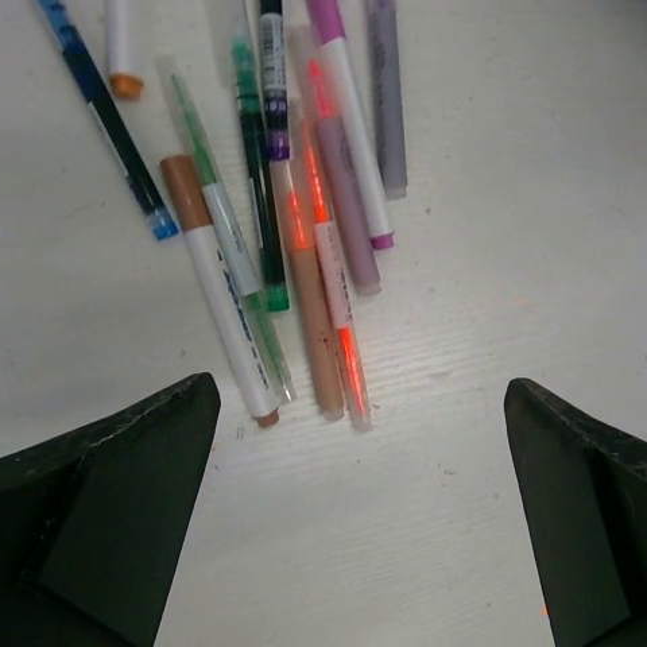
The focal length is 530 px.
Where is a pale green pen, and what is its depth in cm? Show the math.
Pixel: (179, 101)
Edge pixels: (164, 56), (290, 400)
Size in the image = √((290 − 164)² + (400 − 56)²) = 366 px
Real size ≈ 15.6 cm
Depth = focal length × real size ÷ size in the image = 530 × 15.6 ÷ 366 = 22.6 cm
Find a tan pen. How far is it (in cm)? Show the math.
Pixel: (294, 202)
Edge pixels: (285, 162), (337, 420)
Size in the image = √((337 − 285)² + (420 − 162)²) = 263 px
Real size ≈ 12.2 cm
Depth = focal length × real size ÷ size in the image = 530 × 12.2 ÷ 263 = 24.6 cm
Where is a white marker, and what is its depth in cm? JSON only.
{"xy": [363, 142], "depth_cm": 23.5}
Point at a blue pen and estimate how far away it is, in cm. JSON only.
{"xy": [101, 107], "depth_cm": 20.6}
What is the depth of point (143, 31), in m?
0.212
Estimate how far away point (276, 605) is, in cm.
26.1
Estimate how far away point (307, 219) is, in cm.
23.6
